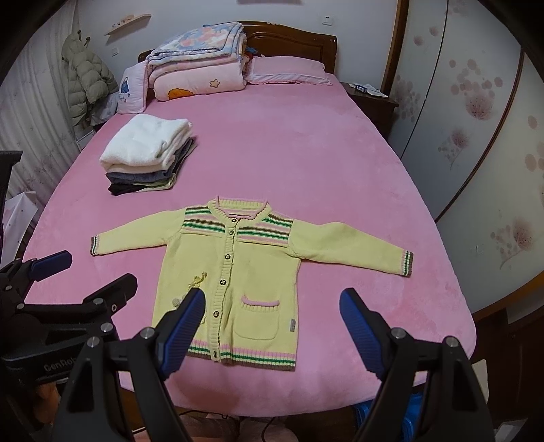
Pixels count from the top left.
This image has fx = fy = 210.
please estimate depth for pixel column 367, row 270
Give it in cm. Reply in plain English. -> In camera coordinates, pixel column 367, row 270 has a depth of 44.0 cm.
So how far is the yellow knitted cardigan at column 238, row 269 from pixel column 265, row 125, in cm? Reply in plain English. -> Pixel column 265, row 125 lies at a distance from the yellow knitted cardigan at column 238, row 269 of about 66.3 cm.
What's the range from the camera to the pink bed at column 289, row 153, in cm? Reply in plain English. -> The distance from the camera to the pink bed at column 289, row 153 comes out to 69.5 cm.
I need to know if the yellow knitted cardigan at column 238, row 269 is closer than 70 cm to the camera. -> Yes.
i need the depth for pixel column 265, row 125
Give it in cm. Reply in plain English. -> In this image, the depth of pixel column 265, row 125 is roughly 81.5 cm.
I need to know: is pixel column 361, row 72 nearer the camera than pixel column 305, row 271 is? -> No.
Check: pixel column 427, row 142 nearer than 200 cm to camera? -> Yes.
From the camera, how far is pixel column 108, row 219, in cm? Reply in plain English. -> The distance from the camera to pixel column 108, row 219 is 52.2 cm.
